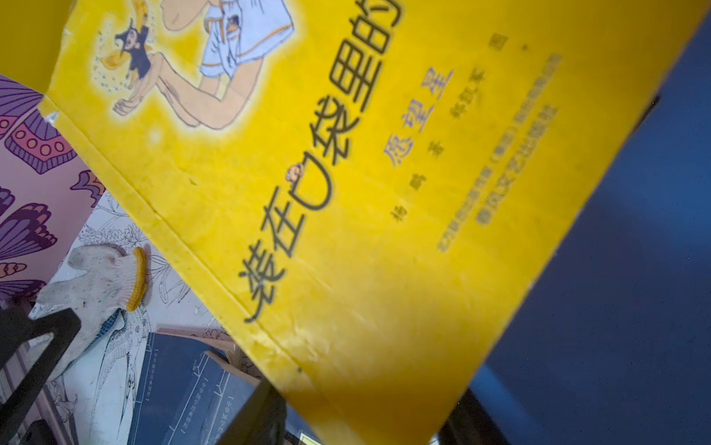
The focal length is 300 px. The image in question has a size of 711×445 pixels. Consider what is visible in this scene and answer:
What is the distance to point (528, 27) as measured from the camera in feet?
0.200

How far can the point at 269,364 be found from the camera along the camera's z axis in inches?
3.31

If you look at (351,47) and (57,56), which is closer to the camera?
(351,47)

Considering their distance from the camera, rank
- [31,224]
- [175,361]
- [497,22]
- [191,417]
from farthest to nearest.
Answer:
[31,224] → [175,361] → [191,417] → [497,22]

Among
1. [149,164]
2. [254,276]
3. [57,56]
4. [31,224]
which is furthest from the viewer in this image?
[31,224]

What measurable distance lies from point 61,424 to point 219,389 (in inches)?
11.42

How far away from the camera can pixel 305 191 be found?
8.3 centimetres

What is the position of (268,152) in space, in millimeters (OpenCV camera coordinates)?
(-27, -20, 90)

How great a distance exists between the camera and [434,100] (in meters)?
0.069

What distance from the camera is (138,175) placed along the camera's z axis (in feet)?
0.373

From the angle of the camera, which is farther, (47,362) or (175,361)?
(175,361)

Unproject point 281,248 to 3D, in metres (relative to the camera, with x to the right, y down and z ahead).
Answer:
(-0.021, 0.007, 0.085)

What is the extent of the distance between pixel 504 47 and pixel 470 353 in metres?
0.062

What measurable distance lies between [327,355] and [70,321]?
23.7cm

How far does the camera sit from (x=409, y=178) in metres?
0.071

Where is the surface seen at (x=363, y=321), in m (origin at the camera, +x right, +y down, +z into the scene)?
(0.002, 0.023, 0.075)

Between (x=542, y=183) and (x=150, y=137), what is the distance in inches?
5.10

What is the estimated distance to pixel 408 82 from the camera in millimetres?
72

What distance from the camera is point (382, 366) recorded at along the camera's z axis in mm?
72

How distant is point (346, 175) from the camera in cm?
7.8

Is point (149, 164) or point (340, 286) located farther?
point (149, 164)

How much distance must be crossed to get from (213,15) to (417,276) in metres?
0.109

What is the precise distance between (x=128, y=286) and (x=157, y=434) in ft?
0.535
